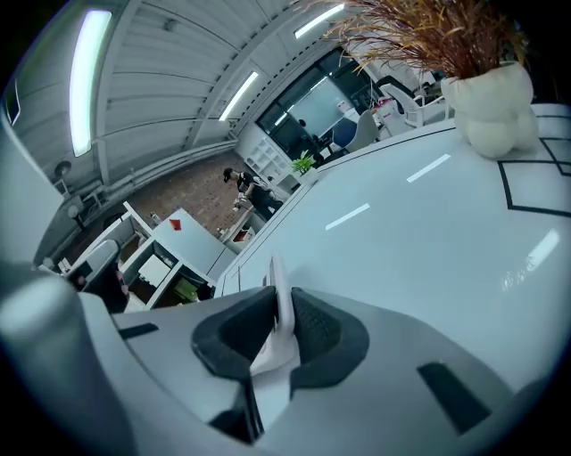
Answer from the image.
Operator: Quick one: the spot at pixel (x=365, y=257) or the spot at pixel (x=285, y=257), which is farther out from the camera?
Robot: The spot at pixel (x=285, y=257), I'd say.
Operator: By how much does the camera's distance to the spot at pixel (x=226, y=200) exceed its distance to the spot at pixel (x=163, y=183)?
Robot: It's 0.99 m farther away.
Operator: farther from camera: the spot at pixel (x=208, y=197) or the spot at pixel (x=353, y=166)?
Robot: It would be the spot at pixel (x=208, y=197).
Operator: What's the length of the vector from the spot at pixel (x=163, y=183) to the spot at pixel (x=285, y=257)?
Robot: About 3.06 m apart.
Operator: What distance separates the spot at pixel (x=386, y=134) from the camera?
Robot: 2.17 m, roughly.
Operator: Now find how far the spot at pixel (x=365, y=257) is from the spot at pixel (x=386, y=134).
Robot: I get 3.53 m.
